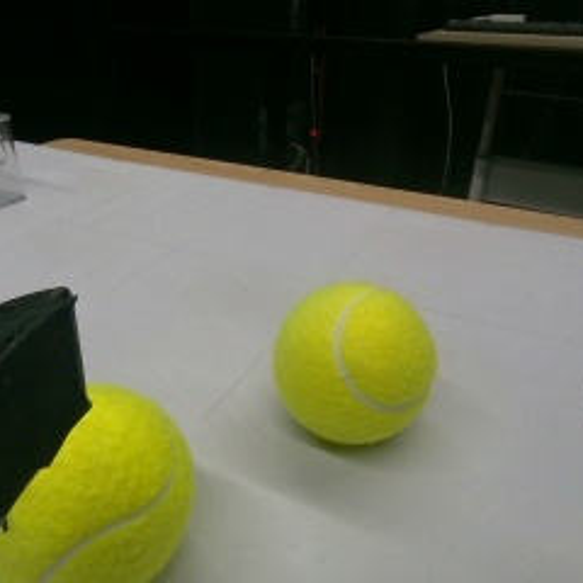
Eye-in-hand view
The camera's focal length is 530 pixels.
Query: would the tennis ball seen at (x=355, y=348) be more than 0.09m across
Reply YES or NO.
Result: NO
